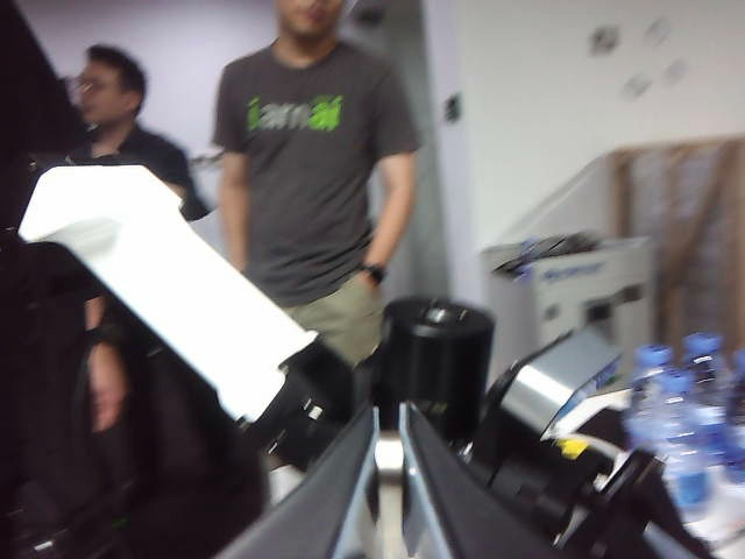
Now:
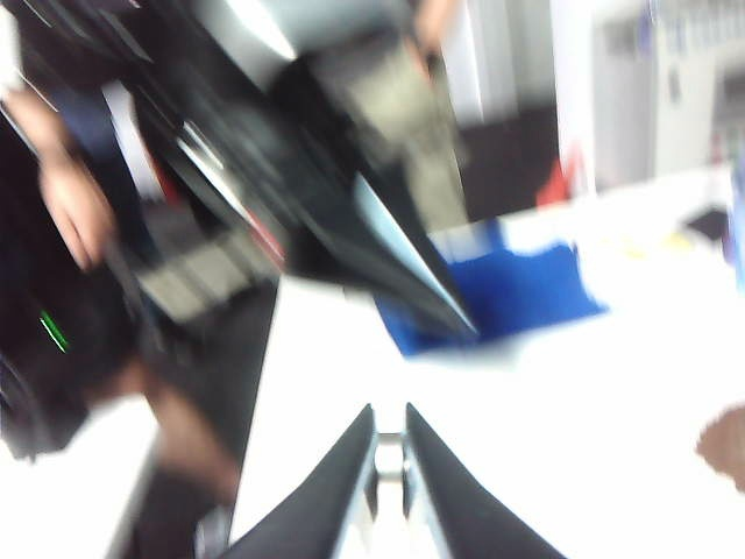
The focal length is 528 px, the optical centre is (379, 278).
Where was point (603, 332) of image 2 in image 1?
hidden
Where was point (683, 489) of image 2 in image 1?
out of view
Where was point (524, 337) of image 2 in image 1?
hidden
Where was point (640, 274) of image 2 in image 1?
hidden
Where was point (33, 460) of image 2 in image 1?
out of view
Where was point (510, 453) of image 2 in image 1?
out of view
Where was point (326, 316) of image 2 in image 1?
hidden
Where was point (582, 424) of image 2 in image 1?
out of view
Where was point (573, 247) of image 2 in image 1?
hidden
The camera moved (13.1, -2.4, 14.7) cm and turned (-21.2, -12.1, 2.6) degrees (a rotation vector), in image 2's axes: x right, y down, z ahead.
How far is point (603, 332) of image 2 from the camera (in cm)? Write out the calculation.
Same point in image 1: hidden, so can't triangulate
Depth by eye: about 45.7 cm
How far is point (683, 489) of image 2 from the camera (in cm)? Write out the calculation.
Same point in image 1: out of view, so can't triangulate
Depth by eye: about 32.5 cm
